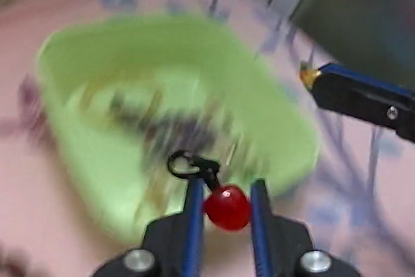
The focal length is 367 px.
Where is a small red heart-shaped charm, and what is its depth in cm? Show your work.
Pixel: (227, 207)
Opposite edges: (213, 224), (244, 194)
Size in pixels = √((244 - 213)² + (224 - 194)²) = 43 px
True size ≈ 1.4 cm
Depth = focal length · true size / size in pixels = 367 · 1.4 / 43 = 11.9 cm
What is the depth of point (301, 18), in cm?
57.7
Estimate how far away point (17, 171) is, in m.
0.22
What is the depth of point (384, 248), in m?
0.29
